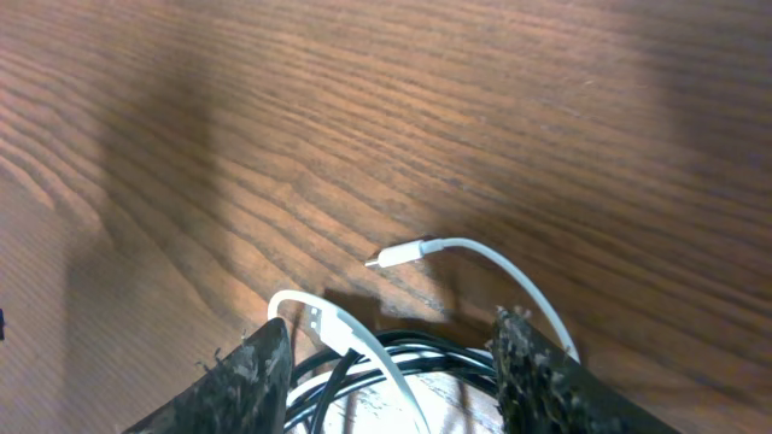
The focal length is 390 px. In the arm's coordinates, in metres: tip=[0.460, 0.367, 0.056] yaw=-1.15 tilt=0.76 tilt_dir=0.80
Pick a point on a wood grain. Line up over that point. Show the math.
Wood grain: at (247, 139)
Going straight down, the gripper lands at: (431, 346)
Offset right in the image ≈ -0.091 m
Offset up in the image ≈ 0.096 m
Image right, in the arm's axes = (cos(yaw), sin(yaw)) = (cos(-1.15), sin(-1.15)) = (0.408, -0.913)
Image up, in the arm's axes = (-sin(yaw), cos(yaw)) = (0.913, 0.408)
Move = offset right * image right + offset up * image up = -0.091 * (0.408, -0.913) + 0.096 * (0.913, 0.408) = (0.051, 0.122) m
Goal = tip + move = (0.460, 0.367) + (0.051, 0.122) = (0.511, 0.489) m
Distance to move = sqrt(0.051^2 + 0.122^2) = 0.132 m
Lined up before the move (within 0.02 m)? 0.132 >= 0.02, so no
